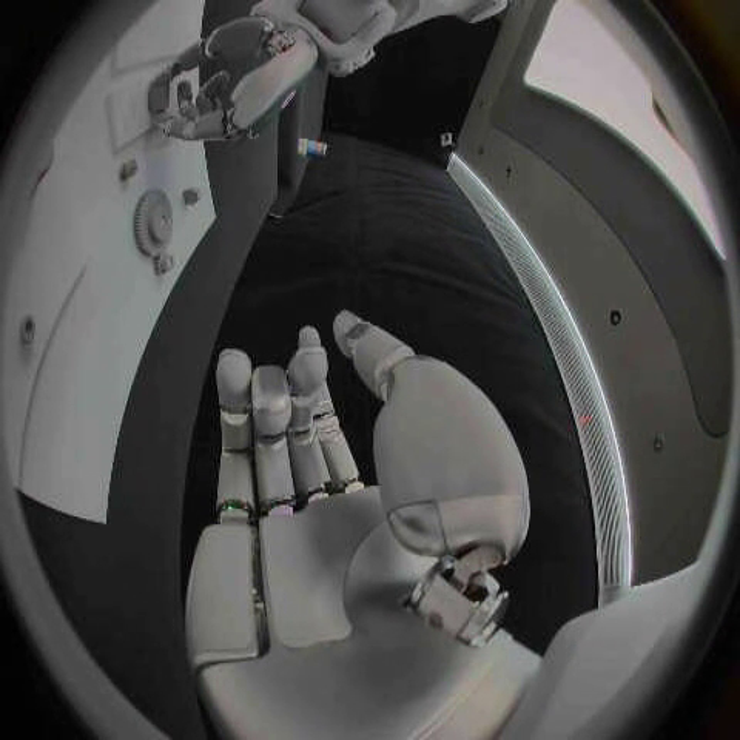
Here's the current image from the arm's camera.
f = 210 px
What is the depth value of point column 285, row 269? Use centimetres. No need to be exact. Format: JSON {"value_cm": 84}
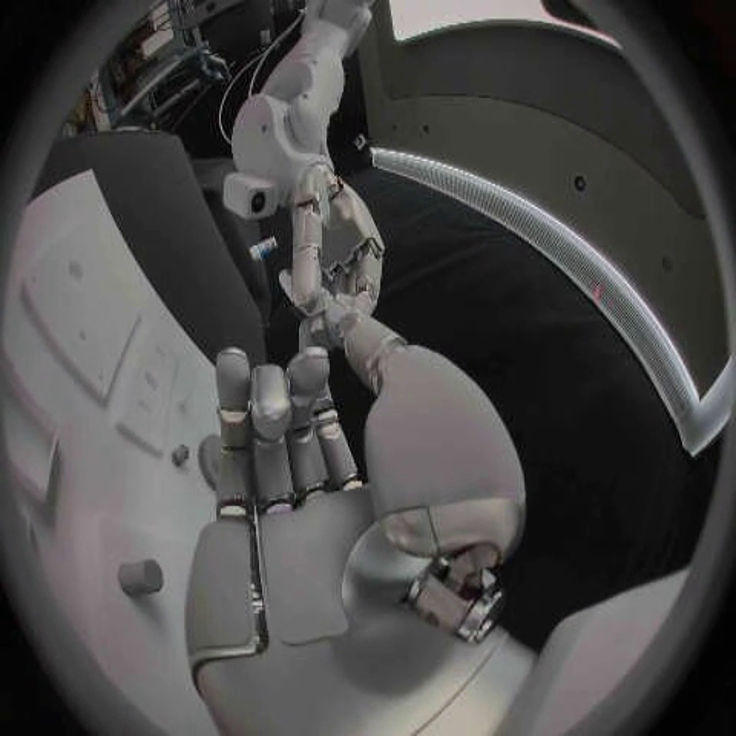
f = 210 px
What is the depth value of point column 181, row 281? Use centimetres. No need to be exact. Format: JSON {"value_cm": 25}
